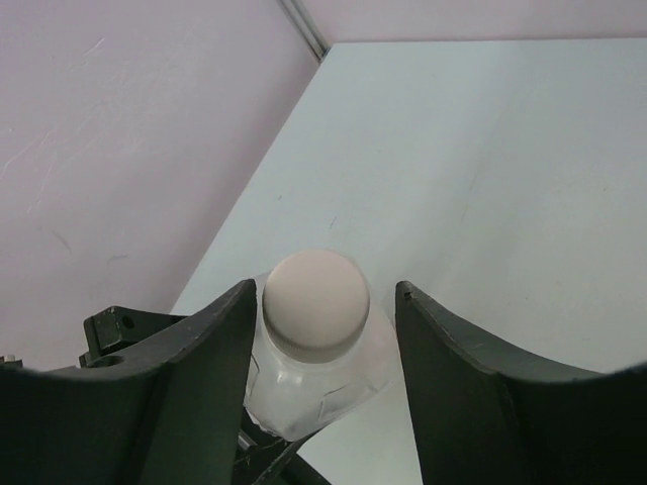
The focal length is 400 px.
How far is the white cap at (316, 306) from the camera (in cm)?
14.7
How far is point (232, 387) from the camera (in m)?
0.112
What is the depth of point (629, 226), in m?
0.439
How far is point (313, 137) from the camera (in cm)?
76.4
